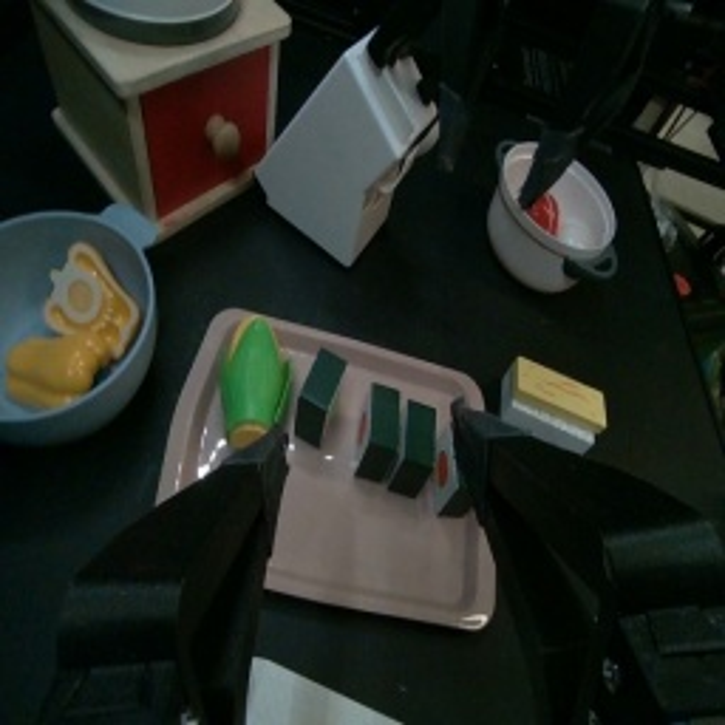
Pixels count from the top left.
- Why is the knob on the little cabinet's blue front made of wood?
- The front with the wooden knob is actually red, not blue, and the photo doesn't show why wood was chosen.
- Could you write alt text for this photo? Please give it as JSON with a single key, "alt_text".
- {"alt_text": "Toy food on a pale pink tray on a dark table, surrounded by a blue bowl, a white pot and a small wooden cabinet, with black gripper parts in the foreground."}
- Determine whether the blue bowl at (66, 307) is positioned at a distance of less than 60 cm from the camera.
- Yes
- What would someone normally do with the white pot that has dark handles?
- A pot like that is normally used for cooking food, such as boiling or simmering it on a stove.
